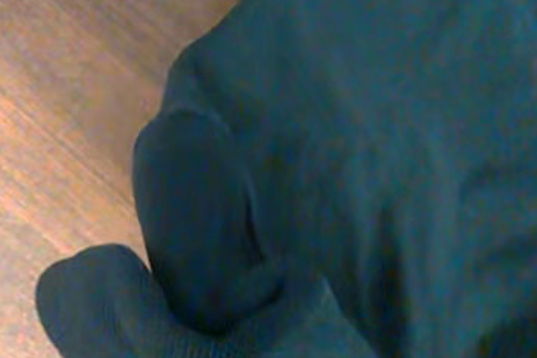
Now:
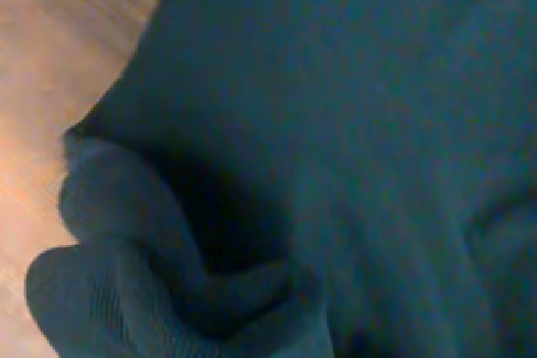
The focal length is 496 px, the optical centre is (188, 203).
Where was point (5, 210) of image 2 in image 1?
[81, 205]
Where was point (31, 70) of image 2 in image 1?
[102, 98]
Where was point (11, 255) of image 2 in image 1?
[85, 239]
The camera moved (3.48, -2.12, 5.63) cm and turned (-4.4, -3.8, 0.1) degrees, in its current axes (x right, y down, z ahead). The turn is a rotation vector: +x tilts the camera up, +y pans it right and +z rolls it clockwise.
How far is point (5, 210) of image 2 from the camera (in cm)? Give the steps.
Same point in image 1: (81, 205)
Lens distortion: small
Corrected for the turn = (81, 205) rotated by (4.4, 3.8, -0.1) degrees = (115, 167)
Parallax in x = 115 - 5 = 110 px
Pixels from centre = 115 - 188 = -73 px
Depth = (focal length · move right - pixels from centre · move ahead) / parallax = (496 · 3.48 - (-73) · 5.63) / 110 = (1726.08 - (-410.99)) / 110 = 2137.07 / 110 = 19.4 cm
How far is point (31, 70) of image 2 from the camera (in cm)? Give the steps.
Same point in image 1: (102, 98)
Lens distortion: small
Corrected for the turn = (102, 98) rotated by (4.4, 3.8, -0.1) degrees = (134, 59)
Parallax in x = 134 - 31 = 103 px
Pixels from centre = 134 - 188 = -54 px
Depth = (focal length · move right - pixels from centre · move ahead) / parallax = (496 · 3.48 - (-54) · 5.63) / 103 = (1726.08 - (-304.02)) / 103 = 2030.1 / 103 = 19.7 cm
